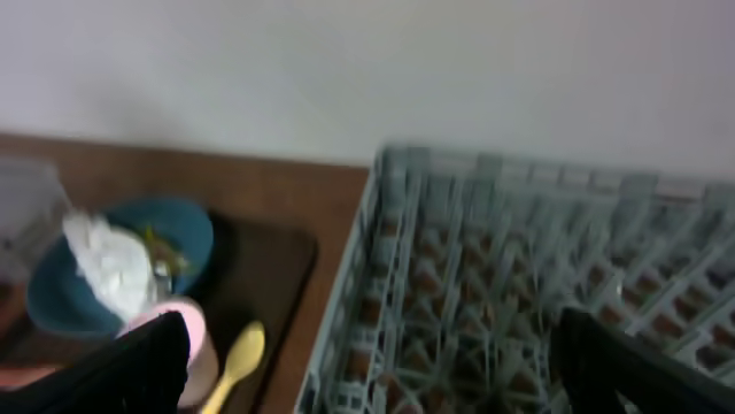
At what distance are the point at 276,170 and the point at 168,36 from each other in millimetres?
250

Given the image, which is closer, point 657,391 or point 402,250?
point 657,391

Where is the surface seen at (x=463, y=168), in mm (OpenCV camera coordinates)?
(136, -50, 511)

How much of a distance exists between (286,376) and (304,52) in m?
0.414

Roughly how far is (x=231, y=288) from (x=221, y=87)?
1.031ft

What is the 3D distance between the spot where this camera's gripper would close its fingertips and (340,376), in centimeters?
30.4

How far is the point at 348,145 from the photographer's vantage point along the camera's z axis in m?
0.612

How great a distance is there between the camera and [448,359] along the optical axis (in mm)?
381

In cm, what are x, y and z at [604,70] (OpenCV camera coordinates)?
(30.7, -17.2, 47.1)

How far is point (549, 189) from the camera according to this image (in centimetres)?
49.7

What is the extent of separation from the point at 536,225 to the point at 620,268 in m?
0.107

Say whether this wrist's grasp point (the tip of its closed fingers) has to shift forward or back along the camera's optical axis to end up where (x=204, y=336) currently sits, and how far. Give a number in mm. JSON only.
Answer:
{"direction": "forward", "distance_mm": 237}

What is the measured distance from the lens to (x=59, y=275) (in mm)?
442

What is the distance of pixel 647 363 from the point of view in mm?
66

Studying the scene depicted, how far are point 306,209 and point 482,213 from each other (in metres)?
0.257

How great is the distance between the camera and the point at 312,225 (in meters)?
0.537

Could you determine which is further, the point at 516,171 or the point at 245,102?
the point at 245,102

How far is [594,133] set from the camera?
528mm

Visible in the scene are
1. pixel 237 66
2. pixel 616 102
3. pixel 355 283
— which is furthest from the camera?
pixel 237 66

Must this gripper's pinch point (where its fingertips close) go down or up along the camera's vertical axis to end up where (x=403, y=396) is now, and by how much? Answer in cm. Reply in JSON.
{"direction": "down", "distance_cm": 15.0}

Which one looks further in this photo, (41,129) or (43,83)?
(41,129)

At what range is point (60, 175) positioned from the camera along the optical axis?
0.630m

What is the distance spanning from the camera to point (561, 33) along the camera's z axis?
45.2 centimetres

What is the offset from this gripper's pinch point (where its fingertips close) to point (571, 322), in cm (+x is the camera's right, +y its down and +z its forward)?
(4.9, -0.7, -0.8)

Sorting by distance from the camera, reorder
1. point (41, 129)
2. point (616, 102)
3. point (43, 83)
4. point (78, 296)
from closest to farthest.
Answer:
point (78, 296) < point (616, 102) < point (43, 83) < point (41, 129)

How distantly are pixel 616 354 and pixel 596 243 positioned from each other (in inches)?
18.92

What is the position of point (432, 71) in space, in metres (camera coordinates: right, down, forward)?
(0.094, -0.182, 0.509)
